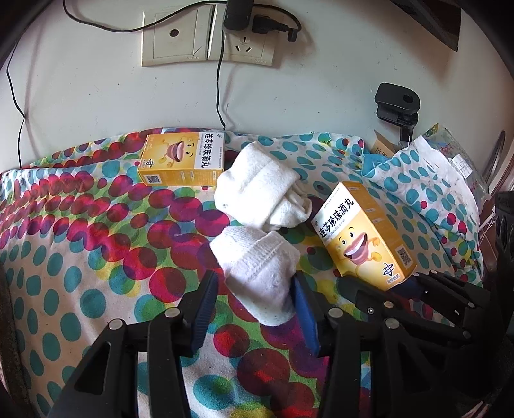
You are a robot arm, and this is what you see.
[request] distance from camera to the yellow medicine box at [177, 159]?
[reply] Looks like 17.3 cm.
